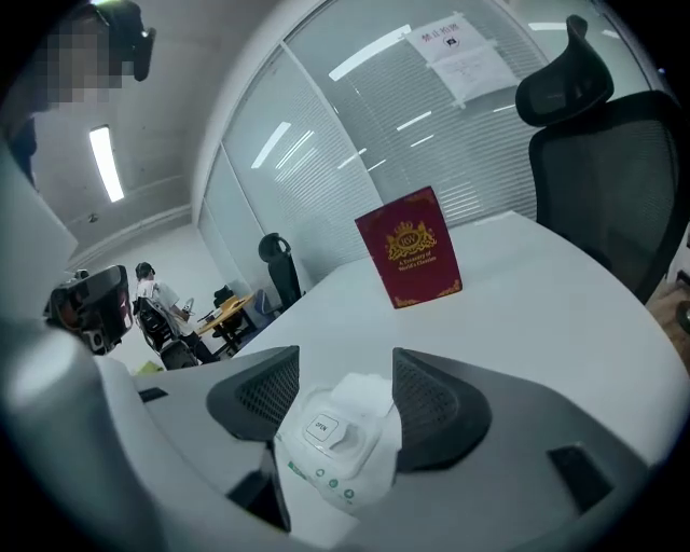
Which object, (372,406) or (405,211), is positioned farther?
(405,211)

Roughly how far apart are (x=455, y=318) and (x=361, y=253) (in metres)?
0.753

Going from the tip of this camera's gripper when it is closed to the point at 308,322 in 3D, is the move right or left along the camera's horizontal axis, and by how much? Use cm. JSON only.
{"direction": "left", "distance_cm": 11.4}

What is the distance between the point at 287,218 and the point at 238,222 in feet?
2.647

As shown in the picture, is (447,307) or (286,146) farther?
(286,146)

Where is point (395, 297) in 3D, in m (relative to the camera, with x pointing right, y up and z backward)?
(0.106, -0.061, -0.347)

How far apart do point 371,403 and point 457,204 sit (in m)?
0.778

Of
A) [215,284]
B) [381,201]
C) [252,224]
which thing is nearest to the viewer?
[381,201]

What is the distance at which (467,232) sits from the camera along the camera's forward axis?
544mm

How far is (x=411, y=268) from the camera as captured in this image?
31.1 cm

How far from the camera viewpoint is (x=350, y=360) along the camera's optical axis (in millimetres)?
279

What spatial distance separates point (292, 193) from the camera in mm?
1016

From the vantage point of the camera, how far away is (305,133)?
0.773m

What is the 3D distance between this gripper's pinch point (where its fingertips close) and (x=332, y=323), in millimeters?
341

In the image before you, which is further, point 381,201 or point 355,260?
point 355,260

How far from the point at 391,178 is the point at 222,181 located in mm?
1754

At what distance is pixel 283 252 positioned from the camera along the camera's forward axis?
97.6 centimetres

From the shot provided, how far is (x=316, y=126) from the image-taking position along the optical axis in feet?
2.383

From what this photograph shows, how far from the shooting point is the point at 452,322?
0.241 metres

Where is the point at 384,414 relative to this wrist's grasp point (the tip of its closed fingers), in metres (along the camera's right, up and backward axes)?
(0.047, -0.102, -0.032)

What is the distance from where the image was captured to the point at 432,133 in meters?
0.517

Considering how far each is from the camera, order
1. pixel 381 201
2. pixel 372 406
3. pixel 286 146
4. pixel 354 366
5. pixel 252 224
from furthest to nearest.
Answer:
pixel 252 224
pixel 286 146
pixel 381 201
pixel 354 366
pixel 372 406

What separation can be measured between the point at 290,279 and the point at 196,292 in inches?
101.21

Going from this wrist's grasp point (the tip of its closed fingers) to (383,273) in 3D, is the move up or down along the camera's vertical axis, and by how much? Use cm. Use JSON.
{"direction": "up", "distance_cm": 4.5}

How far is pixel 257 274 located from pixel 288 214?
3.396 ft

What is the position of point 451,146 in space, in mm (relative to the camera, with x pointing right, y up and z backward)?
(430, 507, -509)

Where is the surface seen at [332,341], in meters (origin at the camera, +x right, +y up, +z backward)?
(-0.032, -0.167, -0.359)
